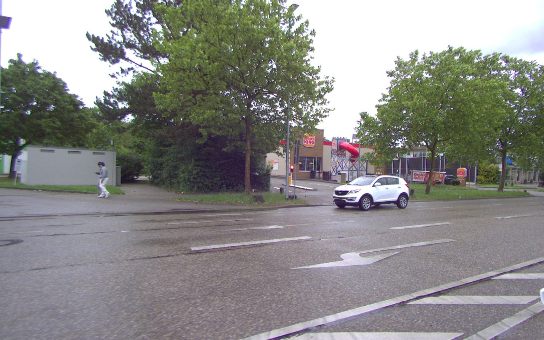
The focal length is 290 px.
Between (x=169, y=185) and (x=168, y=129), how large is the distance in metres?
5.01

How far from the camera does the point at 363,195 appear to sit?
14.0 metres

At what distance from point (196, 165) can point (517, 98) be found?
2956 centimetres

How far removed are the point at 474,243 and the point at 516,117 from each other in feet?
89.9

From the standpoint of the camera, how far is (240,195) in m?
15.5

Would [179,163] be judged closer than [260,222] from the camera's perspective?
No

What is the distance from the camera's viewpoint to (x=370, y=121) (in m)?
24.0

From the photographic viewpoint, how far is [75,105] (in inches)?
1117

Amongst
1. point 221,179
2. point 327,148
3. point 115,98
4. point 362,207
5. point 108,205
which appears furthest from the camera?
point 327,148

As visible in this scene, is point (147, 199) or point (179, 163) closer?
point (147, 199)

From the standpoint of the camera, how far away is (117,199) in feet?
44.8

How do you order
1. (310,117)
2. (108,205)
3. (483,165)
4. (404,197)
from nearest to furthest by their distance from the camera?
(108,205) → (404,197) → (310,117) → (483,165)

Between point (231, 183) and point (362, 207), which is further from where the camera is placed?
point (231, 183)

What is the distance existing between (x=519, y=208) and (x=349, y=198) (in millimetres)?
7983

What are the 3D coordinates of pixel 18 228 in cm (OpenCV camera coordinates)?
(-642, 142, 737)

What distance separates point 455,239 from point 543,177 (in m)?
61.1

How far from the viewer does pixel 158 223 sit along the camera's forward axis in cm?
852

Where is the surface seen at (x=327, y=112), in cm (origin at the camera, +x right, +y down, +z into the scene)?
(325, -325, 1725)

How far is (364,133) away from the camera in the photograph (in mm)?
23835

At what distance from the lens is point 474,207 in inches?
547

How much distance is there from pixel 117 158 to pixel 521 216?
97.7ft

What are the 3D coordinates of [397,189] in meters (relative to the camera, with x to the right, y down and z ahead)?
(6.41, 0.95, 14.87)

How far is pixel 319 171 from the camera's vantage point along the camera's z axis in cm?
3734
